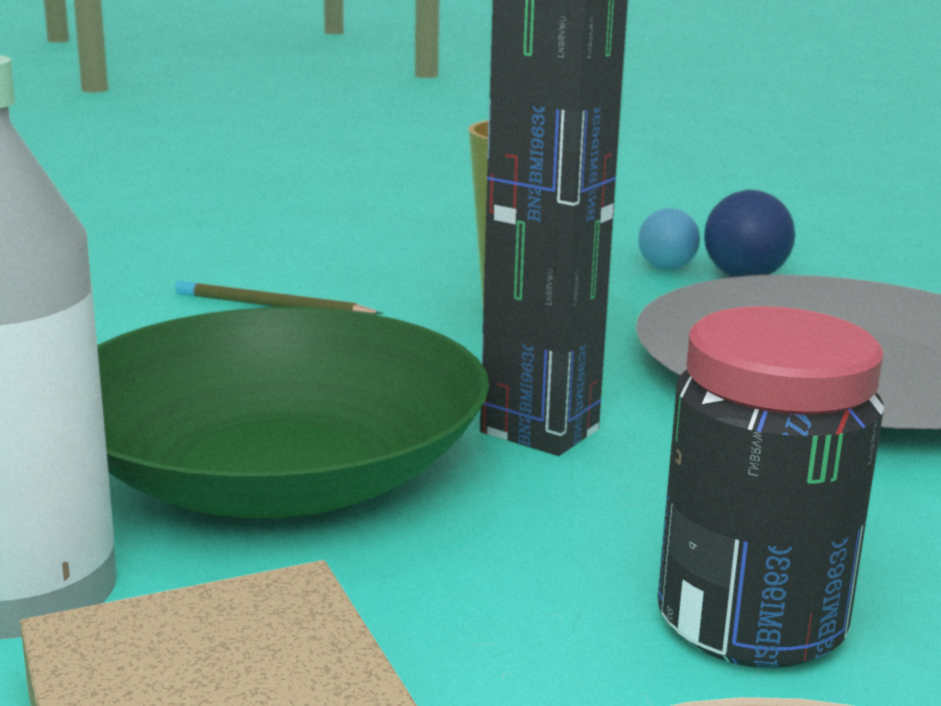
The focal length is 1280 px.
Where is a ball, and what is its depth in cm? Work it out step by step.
Pixel: (749, 233)
Edge pixels: (704, 235), (794, 229)
Apparent size = sqrt((794 - 704)^2 + (235 - 229)^2) = 90 px
True size ≈ 5.5 cm
Depth = focal length * true size / apparent size = 1280 * 5.5 / 90 = 78.2 cm
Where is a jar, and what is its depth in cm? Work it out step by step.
Pixel: (769, 483)
Edge pixels: (739, 663), (793, 309)
Apparent size = sqrt((793 - 739)^2 + (663 - 309)^2) = 358 px
True size ≈ 11.9 cm
Depth = focal length * true size / apparent size = 1280 * 11.9 / 358 = 42.5 cm
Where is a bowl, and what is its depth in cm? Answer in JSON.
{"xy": [282, 407], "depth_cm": 60.1}
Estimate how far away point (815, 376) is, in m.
0.39
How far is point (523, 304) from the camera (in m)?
0.56
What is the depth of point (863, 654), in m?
0.44
